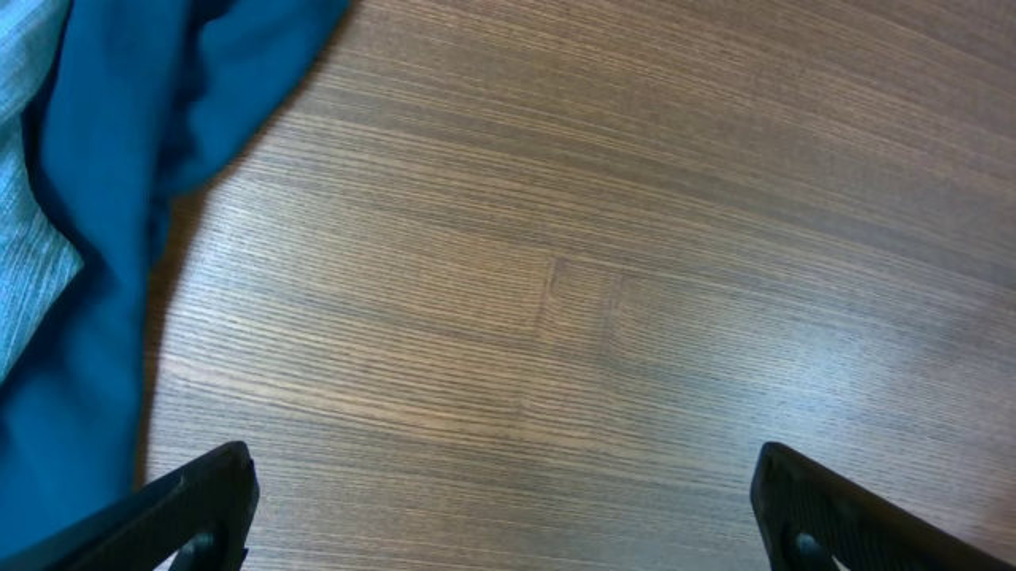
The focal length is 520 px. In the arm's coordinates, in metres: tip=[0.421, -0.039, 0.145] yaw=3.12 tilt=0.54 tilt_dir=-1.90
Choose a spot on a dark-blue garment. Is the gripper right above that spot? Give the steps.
Dark-blue garment: pixel (178, 70)
Where the gripper would land: (447, 372)
Error right in the image ~ -0.115 m
Error up in the image ~ 0.127 m
Image right, in the arm's axes = (cos(yaw), sin(yaw)) = (cos(3.12), sin(3.12)) = (-1.000, 0.022)
Image up, in the arm's axes = (-sin(yaw), cos(yaw)) = (-0.022, -1.000)
Move = error right * image right + error up * image up = -0.115 * (-1.000, 0.022) + 0.127 * (-0.022, -1.000) = (0.112, -0.130) m
Target = tip + move = (0.421, -0.039) + (0.112, -0.130) = (0.533, -0.169) m
Distance to move = sqrt(0.112**2 + (-0.130)**2) = 0.172 m
Lined up (within 0.02 m)? 0.172 >= 0.02, so no
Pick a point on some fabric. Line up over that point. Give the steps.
Fabric: pixel (40, 262)
Where the gripper would land: (447, 372)
Error right in the image ~ -0.151 m
Error up in the image ~ 0.045 m
Image right, in the arm's axes = (cos(yaw), sin(yaw)) = (cos(3.12), sin(3.12)) = (-1.000, 0.022)
Image up, in the arm's axes = (-sin(yaw), cos(yaw)) = (-0.022, -1.000)
Move = error right * image right + error up * image up = -0.151 * (-1.000, 0.022) + 0.045 * (-0.022, -1.000) = (0.150, -0.048) m
Target = tip + move = (0.421, -0.039) + (0.150, -0.048) = (0.571, -0.087) m
Distance to move = sqrt(0.150**2 + (-0.048)**2) = 0.157 m
Lined up before the move (within 0.02 m)? 0.157 >= 0.02, so no
